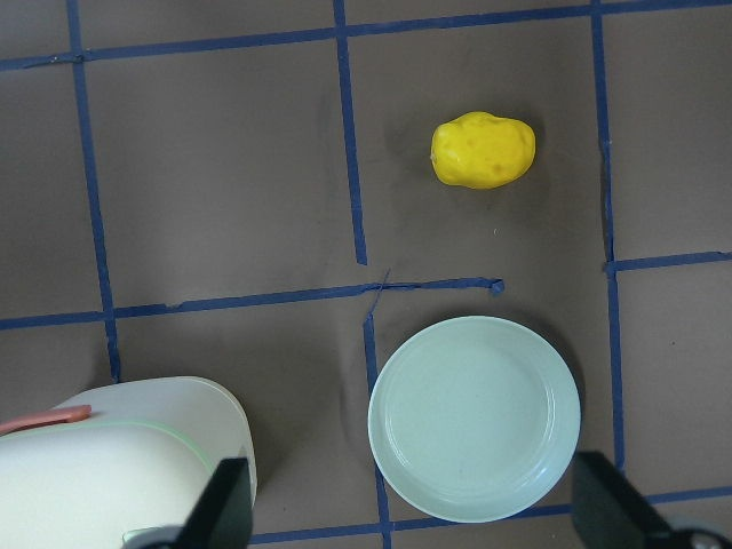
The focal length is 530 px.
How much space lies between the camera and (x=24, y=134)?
19.39 inches

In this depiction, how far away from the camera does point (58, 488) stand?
1.101 ft

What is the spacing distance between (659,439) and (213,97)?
54.6 cm

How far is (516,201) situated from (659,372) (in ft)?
0.727

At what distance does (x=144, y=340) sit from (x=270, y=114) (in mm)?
247

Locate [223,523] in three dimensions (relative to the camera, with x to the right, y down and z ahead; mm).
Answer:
(-33, 56, 121)

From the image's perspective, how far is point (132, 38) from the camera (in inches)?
19.22

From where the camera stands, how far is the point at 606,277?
0.515m

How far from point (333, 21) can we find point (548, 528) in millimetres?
537

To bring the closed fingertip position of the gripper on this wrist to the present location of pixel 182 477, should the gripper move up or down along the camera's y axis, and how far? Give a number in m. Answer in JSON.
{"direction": "down", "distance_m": 0.075}

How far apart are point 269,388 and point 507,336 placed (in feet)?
0.770

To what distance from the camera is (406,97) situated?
1.630 ft

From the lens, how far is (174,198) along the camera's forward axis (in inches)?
19.74

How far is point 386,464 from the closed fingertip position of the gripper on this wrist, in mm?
367

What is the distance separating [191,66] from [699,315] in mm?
540

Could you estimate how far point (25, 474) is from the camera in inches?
13.21

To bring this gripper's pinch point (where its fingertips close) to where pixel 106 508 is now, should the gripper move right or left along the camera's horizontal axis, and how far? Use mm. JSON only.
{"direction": "left", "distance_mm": 178}

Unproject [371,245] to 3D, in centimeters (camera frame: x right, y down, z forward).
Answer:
(0.3, -2.8, 50.9)

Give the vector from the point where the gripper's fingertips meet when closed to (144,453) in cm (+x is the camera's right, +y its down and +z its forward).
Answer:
(-15.7, 5.8, 18.4)

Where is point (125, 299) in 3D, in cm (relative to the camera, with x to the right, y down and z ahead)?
(-23.3, 2.4, 50.9)

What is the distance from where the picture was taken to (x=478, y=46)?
494 millimetres

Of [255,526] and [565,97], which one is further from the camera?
[255,526]

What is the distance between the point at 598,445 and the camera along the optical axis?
0.529 metres
